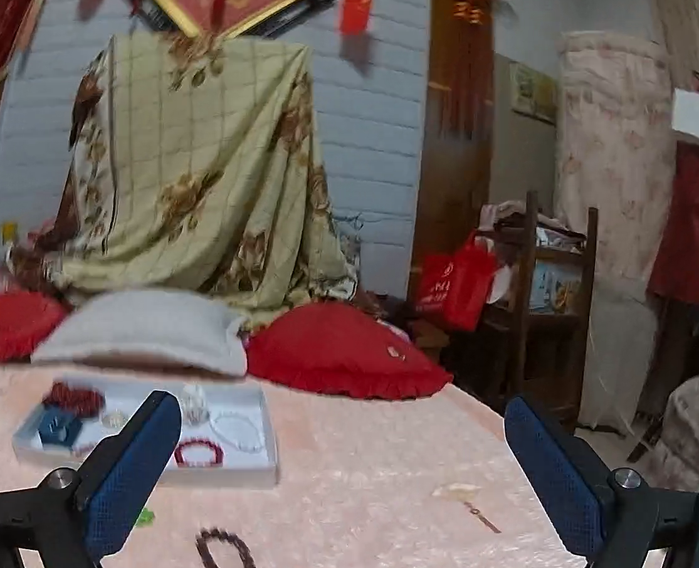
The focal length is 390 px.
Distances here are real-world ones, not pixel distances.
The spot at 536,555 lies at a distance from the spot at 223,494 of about 35 centimetres.
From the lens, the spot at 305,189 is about 124 centimetres away.
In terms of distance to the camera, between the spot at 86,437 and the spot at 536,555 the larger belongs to the spot at 86,437.
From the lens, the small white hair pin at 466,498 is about 40 centimetres away.
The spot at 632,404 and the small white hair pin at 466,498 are 149 centimetres apart.
